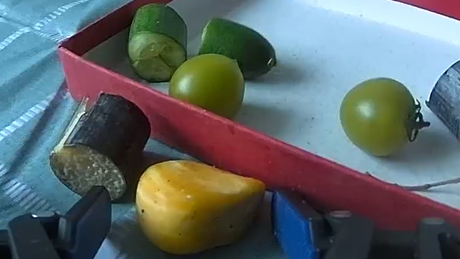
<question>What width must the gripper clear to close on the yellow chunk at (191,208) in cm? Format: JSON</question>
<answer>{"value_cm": 4.3}</answer>
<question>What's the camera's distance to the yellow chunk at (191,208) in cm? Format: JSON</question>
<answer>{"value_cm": 14.1}</answer>
